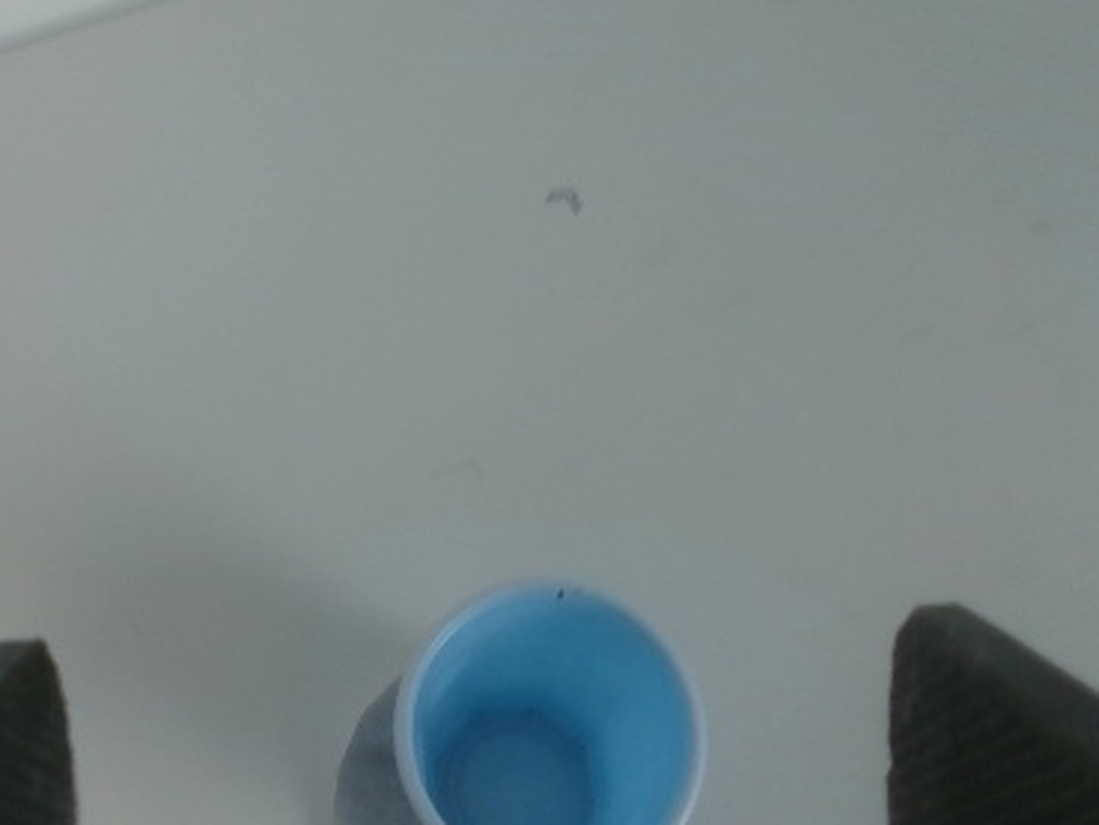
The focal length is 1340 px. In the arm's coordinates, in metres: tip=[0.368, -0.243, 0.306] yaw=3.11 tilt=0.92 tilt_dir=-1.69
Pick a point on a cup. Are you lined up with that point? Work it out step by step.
Cup: at (555, 740)
Spot straight below the gripper: below the image
Error right in the image ≈ 0.048 m
Error up in the image ≈ 0.071 m
Image right, in the arm's axes = (cos(yaw), sin(yaw)) = (cos(3.11), sin(3.11)) = (-1.000, 0.032)
Image up, in the arm's axes = (-sin(yaw), cos(yaw)) = (-0.032, -1.000)
Move = error right × image right + error up × image up = 0.048 × (-1.000, 0.032) + 0.071 × (-0.032, -1.000) = (-0.050, -0.069) m
Goal = tip + move = (0.368, -0.243) + (-0.050, -0.069) = (0.318, -0.312) m
Length of the move = √((-0.050)² + (-0.069)²) = 0.085 m
Lined up (within 0.02 m)? 0.085 ≥ 0.02, so no
